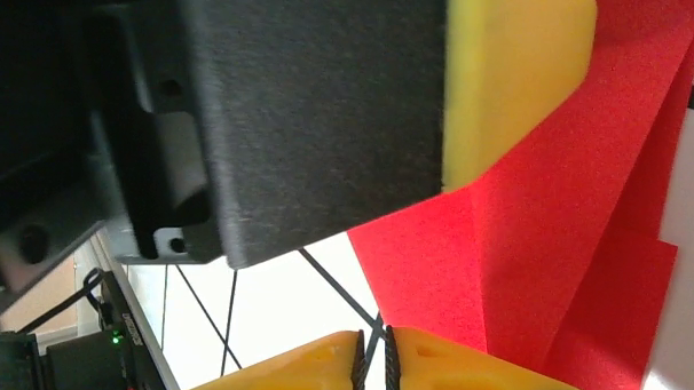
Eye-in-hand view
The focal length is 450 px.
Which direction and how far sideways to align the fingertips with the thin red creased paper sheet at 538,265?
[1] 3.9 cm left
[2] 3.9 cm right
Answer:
[2] 3.9 cm right
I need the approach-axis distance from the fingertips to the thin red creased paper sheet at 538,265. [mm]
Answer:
19 mm
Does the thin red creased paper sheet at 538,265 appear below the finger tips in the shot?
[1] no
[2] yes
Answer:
[1] no
